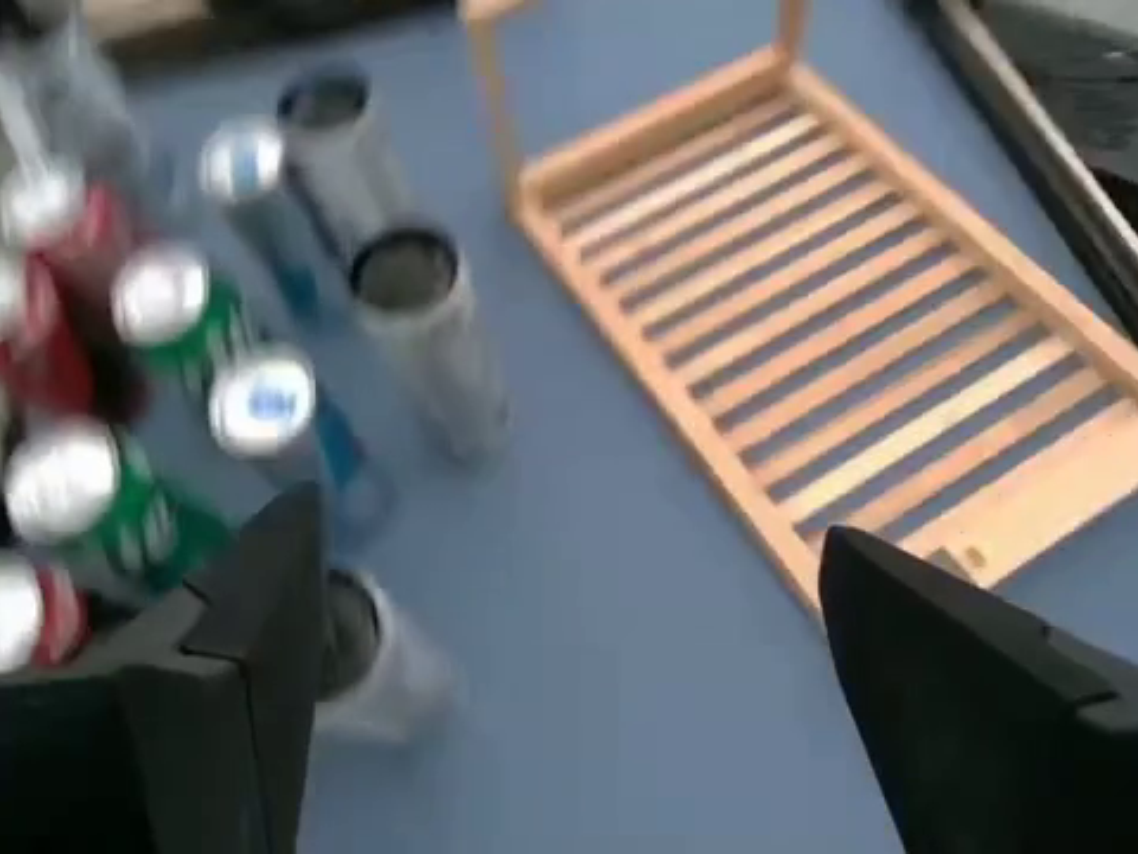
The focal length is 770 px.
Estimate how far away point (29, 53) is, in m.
0.526
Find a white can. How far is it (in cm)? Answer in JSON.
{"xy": [387, 700], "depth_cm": 31.9}
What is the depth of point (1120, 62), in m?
0.927
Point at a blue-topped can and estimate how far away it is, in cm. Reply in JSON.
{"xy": [250, 190], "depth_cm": 42.8}
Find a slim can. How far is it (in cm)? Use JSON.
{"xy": [93, 508], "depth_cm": 35.1}
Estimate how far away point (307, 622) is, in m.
0.090
